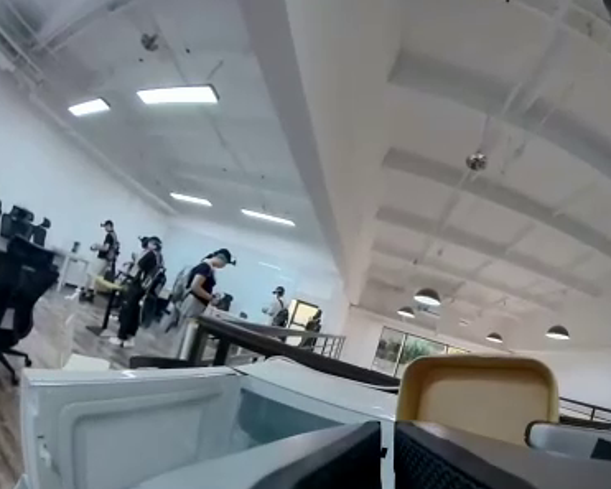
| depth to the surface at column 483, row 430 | 0.16 m |
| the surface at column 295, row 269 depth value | 5.93 m |
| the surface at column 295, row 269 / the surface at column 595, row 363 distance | 7.19 m |
